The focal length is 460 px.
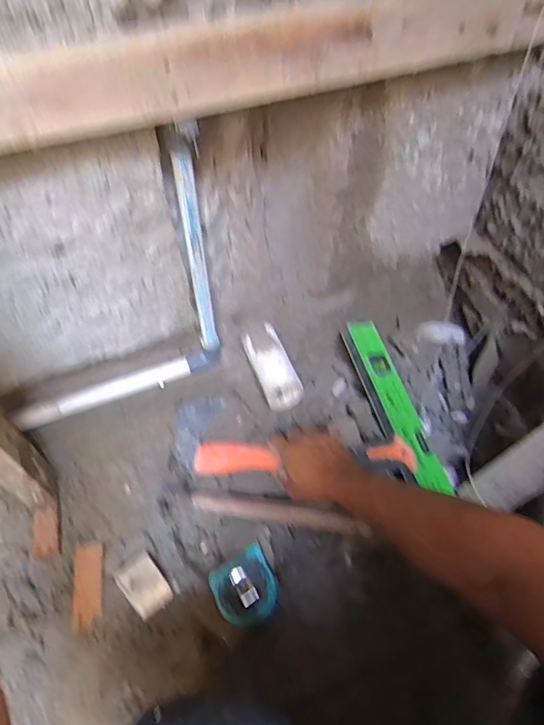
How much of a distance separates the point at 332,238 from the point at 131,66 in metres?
0.35

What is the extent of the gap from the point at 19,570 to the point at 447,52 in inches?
34.25

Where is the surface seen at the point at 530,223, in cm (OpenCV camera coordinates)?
(35.4, -19.1, 62.8)

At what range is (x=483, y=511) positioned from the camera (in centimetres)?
41.6

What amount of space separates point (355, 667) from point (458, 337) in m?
0.56

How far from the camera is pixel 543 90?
0.56m

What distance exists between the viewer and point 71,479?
2.493 ft

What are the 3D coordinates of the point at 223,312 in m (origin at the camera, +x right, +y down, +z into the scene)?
(-0.077, -0.079, 0.727)

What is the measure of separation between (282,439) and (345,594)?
0.752 ft

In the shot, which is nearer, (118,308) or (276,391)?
(118,308)

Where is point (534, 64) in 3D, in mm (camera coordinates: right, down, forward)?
(315, -358, 550)

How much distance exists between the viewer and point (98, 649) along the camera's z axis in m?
0.60

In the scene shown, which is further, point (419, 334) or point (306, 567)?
point (419, 334)

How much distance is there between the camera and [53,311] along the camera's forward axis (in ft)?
1.86

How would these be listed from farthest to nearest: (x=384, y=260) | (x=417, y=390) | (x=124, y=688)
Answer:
(x=417, y=390) > (x=384, y=260) > (x=124, y=688)

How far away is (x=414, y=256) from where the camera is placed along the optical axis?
747mm

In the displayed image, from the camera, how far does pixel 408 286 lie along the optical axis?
2.614ft

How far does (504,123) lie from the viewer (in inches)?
23.70

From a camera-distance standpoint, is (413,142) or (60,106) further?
(413,142)

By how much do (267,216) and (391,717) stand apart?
677 mm

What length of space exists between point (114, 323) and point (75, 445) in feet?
0.88

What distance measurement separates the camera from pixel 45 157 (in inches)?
17.21

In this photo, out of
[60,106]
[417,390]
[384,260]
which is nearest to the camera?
[60,106]
